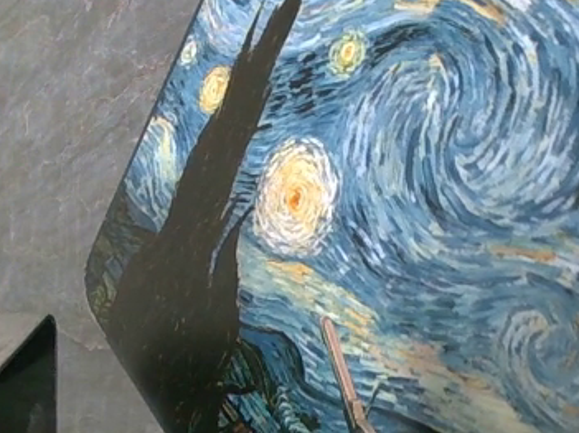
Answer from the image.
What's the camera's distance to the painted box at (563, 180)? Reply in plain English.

84 millimetres or so.

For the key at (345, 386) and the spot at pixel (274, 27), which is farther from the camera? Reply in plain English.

That would be the spot at pixel (274, 27).

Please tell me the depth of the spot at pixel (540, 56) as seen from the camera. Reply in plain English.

Approximately 90 millimetres.

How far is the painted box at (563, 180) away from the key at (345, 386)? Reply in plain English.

~50 millimetres

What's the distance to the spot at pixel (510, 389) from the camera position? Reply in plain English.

Maybe 86 millimetres.

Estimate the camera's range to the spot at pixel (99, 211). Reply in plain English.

It's about 341 millimetres away.

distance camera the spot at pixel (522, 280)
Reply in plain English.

Looks like 87 millimetres.

